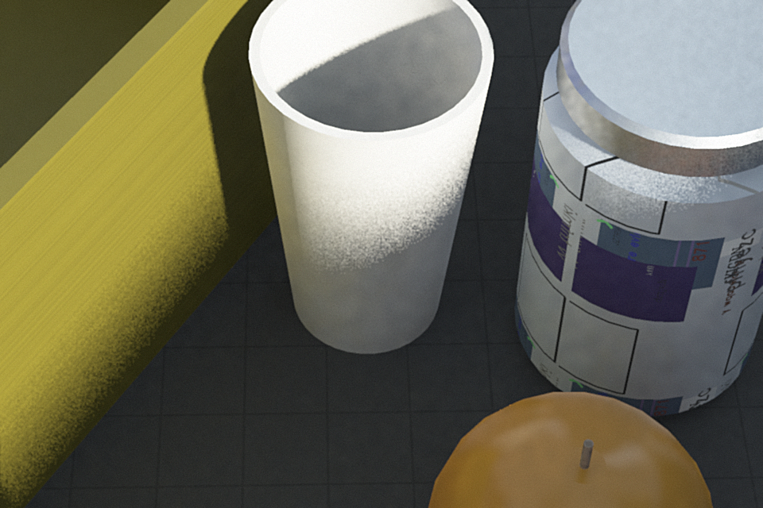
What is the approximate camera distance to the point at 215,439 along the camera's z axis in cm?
54.9

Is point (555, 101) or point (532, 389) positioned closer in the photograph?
point (555, 101)

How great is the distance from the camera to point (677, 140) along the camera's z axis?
46.0 centimetres

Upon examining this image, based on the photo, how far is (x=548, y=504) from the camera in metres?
0.456

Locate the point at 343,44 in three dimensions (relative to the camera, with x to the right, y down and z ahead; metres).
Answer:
(-0.011, -0.062, 0.534)

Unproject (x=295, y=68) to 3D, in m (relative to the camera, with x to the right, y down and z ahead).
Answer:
(-0.025, -0.054, 0.529)

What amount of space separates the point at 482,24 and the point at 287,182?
7.0 centimetres

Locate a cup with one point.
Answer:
[369, 186]

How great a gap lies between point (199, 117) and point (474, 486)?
136mm

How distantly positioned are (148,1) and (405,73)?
6.21 inches

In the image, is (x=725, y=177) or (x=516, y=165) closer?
(x=725, y=177)

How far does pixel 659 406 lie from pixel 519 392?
0.044 metres

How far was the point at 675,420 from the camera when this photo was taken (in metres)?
0.557

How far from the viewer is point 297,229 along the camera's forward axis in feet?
1.732

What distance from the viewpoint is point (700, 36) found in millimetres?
482

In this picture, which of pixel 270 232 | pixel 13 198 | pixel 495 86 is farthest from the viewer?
pixel 495 86

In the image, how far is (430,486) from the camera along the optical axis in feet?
1.773

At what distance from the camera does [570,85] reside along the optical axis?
1.558 feet
